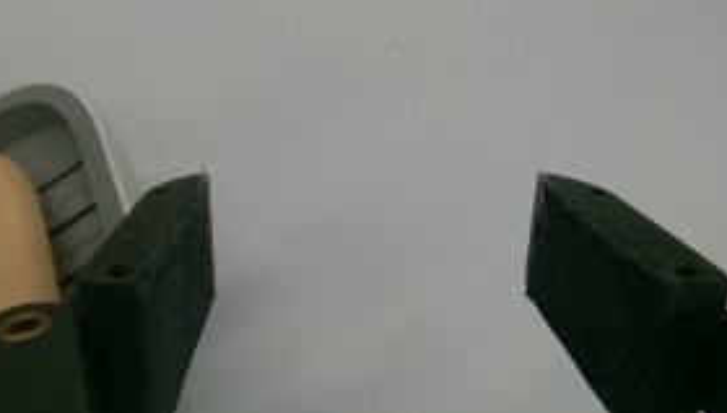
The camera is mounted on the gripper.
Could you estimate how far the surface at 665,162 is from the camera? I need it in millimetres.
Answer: 261 millimetres
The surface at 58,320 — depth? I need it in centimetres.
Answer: 6.6 centimetres
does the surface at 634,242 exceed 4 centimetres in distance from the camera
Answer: yes
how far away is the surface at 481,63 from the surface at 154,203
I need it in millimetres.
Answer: 222 millimetres
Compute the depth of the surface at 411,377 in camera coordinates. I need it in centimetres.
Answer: 19.1 centimetres
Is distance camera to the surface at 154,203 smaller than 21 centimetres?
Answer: yes
